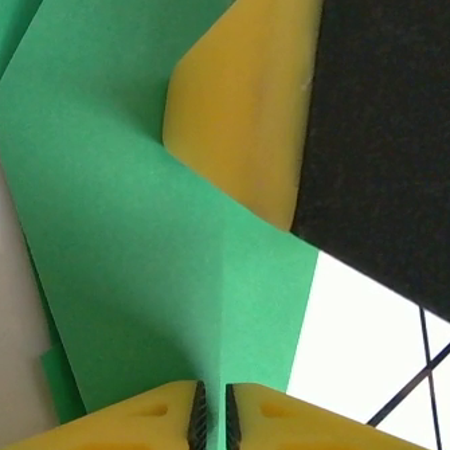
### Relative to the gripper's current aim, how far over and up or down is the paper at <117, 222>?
0.017 m to the left; 0.031 m up.

